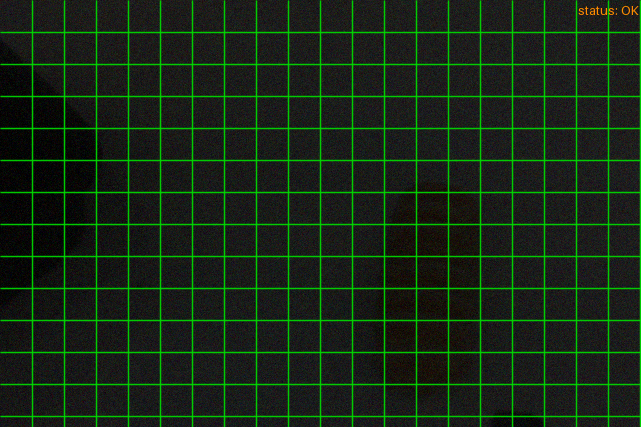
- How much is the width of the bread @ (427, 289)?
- 2.4 inches
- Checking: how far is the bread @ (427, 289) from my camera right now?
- 17.3 inches
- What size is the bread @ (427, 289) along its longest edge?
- 5.7 inches
